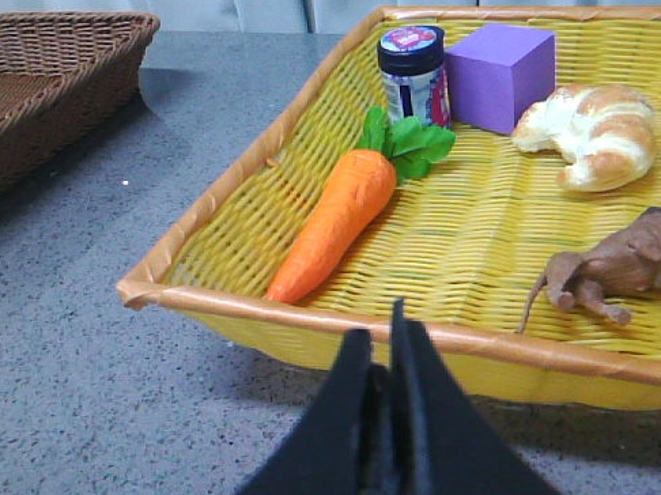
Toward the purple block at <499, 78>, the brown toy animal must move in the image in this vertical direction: up.
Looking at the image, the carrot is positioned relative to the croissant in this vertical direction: down.
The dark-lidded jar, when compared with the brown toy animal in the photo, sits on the left.
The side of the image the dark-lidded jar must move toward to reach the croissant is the right.
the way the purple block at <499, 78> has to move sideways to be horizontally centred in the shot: left.
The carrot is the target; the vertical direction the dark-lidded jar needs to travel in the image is down.
